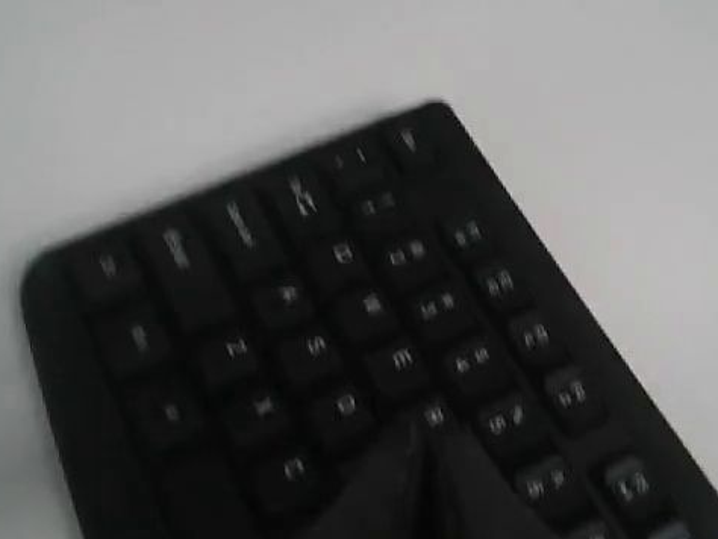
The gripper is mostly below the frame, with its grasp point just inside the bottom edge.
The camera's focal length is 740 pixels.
Input: how far left right up down to get on the key at x=193, y=286
Output: left by 6.2 centimetres; up by 0.6 centimetres
Input: Estimate the camera's range to the key at x=193, y=286.
Output: 20.7 centimetres
Input: Is the target, the keyboard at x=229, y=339, left or right of where the fingers are?
Output: left
